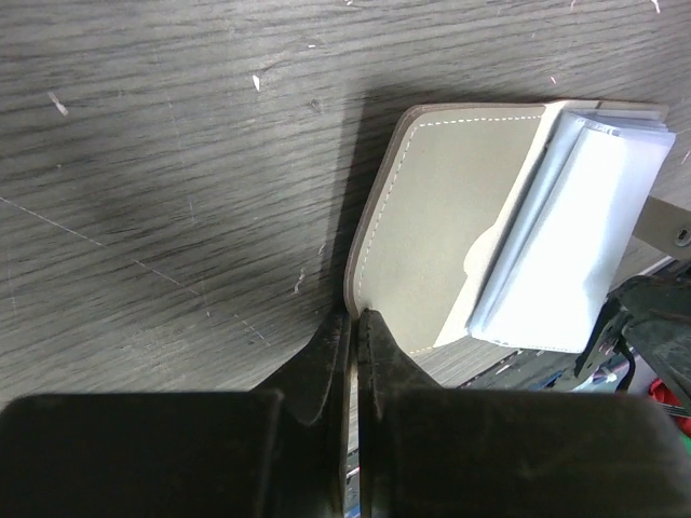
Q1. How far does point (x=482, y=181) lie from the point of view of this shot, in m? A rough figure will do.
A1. 0.14m

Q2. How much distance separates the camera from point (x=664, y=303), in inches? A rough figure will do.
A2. 7in

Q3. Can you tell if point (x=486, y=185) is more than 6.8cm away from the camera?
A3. yes

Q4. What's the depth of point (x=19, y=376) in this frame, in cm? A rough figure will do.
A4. 10cm

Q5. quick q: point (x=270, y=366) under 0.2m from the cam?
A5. yes

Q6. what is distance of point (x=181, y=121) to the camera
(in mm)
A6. 89mm

